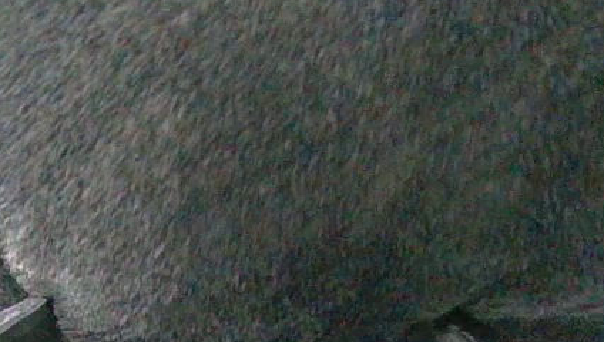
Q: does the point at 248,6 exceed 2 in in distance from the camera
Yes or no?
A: Yes.
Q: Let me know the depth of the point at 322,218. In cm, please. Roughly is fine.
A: Close to 10 cm.
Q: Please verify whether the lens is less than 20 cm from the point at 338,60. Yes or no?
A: Yes.
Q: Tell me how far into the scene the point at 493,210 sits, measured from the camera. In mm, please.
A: It's about 104 mm away.
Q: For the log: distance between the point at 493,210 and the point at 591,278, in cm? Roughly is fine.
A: Close to 2 cm.
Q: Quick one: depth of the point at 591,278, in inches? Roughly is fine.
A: The camera is 4 in from the point at 591,278.
